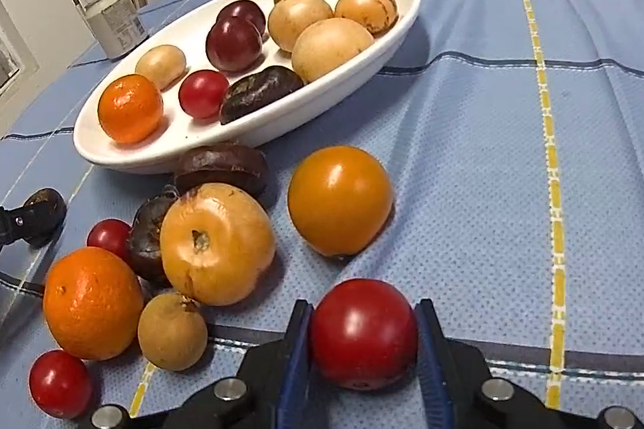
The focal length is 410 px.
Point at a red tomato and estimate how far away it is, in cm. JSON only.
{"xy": [363, 342], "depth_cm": 10.4}
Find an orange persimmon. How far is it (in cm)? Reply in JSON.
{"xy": [340, 199], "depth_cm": 13.5}
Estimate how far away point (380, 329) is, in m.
0.105
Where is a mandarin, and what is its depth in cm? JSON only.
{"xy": [90, 304], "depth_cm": 12.8}
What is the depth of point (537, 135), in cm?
17.0
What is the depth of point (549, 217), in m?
0.143
